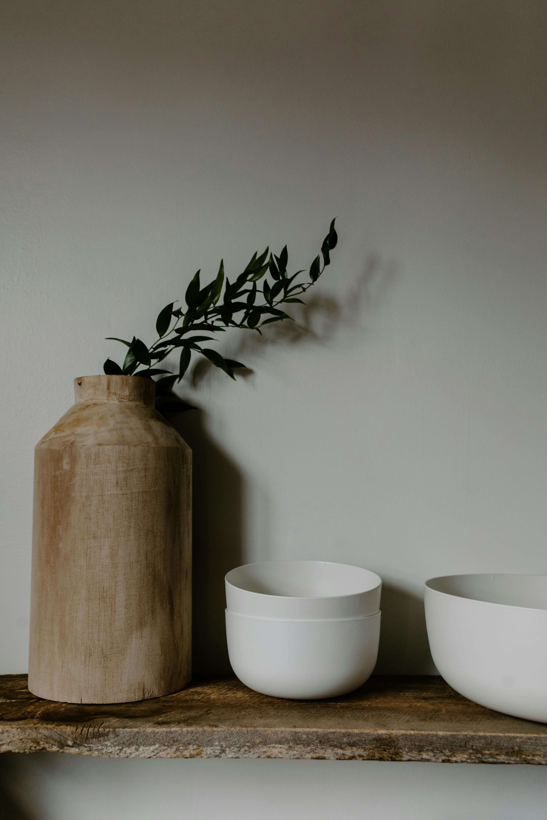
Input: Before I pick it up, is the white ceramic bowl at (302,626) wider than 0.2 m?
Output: No
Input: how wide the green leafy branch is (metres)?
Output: 0.104 m
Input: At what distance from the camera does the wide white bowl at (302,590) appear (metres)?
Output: 0.609 m
